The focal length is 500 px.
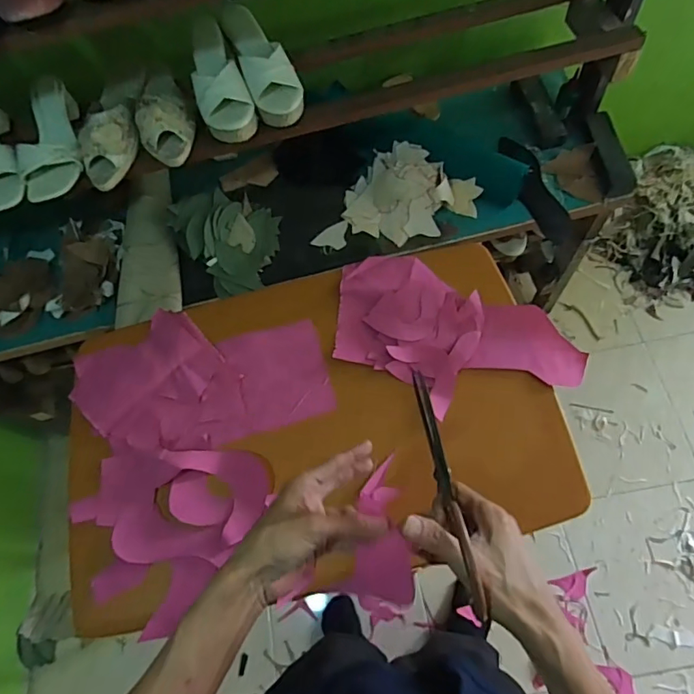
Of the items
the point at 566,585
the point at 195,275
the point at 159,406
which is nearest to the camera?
the point at 159,406

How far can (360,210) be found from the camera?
1026 mm

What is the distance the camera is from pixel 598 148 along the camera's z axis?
3.367ft

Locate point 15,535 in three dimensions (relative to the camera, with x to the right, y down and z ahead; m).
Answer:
(-0.917, 0.521, 1.384)

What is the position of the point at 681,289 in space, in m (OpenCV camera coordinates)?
(1.052, -0.182, 1.576)

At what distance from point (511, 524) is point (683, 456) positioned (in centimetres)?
122.6

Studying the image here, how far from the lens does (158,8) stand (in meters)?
0.612

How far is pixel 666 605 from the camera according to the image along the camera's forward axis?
123.1cm

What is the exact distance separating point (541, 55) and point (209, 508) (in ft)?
2.989

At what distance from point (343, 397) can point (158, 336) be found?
333 mm

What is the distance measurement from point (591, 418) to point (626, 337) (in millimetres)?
300

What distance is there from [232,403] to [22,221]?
26.63 inches

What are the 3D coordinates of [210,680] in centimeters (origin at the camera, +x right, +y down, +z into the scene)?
(-10.5, 25.5, 38.5)

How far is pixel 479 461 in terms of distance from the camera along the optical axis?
2.342 ft

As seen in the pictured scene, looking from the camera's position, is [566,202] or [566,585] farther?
[566,585]

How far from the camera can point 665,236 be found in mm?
1610

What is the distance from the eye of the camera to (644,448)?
1.383 m

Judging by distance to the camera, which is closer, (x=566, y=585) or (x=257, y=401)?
(x=257, y=401)

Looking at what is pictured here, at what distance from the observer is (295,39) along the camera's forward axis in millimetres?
1042

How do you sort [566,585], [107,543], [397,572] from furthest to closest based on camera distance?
1. [566,585]
2. [107,543]
3. [397,572]

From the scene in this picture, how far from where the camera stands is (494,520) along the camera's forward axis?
42.0 centimetres

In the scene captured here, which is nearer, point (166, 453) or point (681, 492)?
point (166, 453)

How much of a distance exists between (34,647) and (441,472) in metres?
1.463
